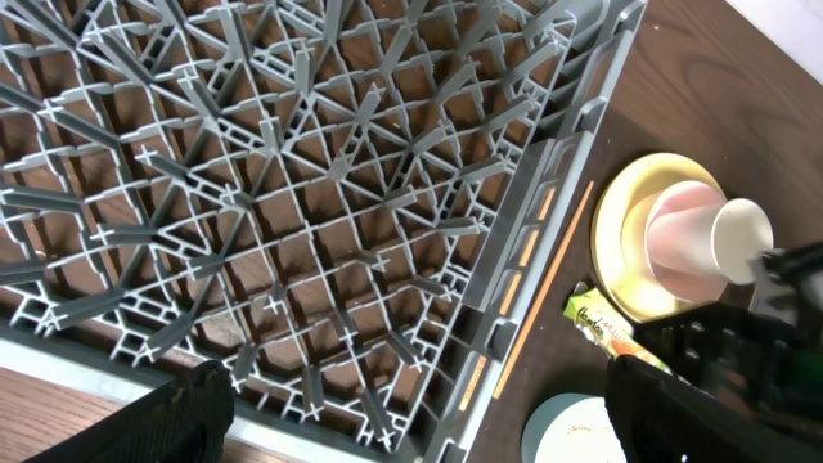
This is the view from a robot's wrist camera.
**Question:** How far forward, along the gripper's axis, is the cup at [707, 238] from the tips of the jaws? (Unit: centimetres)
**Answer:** 25.5

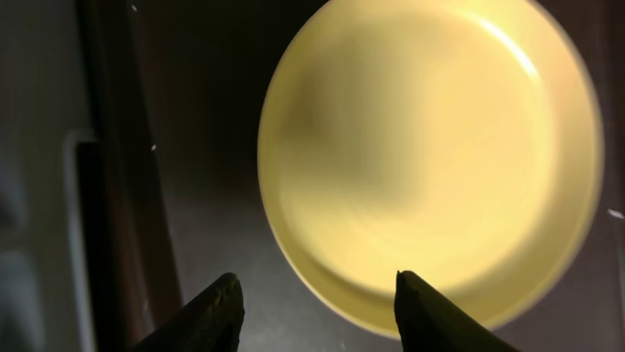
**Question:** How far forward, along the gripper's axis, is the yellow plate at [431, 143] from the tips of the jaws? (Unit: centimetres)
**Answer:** 9.7

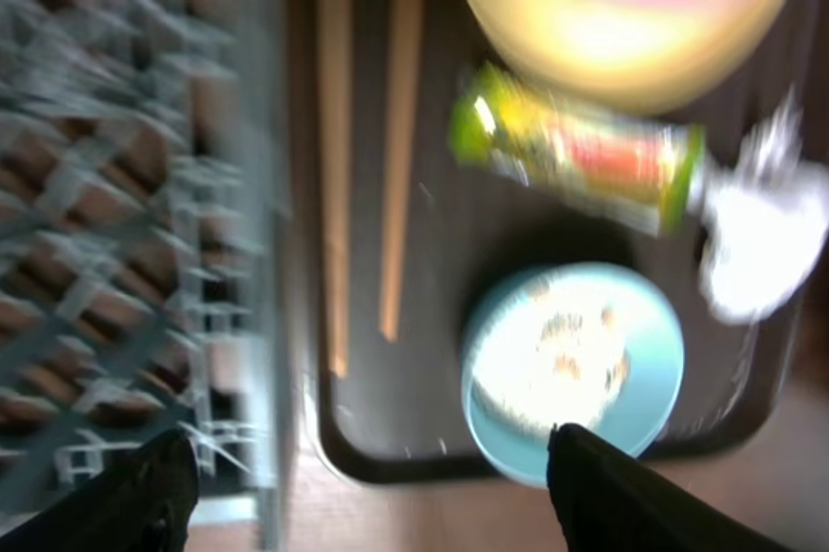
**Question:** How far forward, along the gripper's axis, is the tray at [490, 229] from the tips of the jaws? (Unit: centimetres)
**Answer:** 19.0

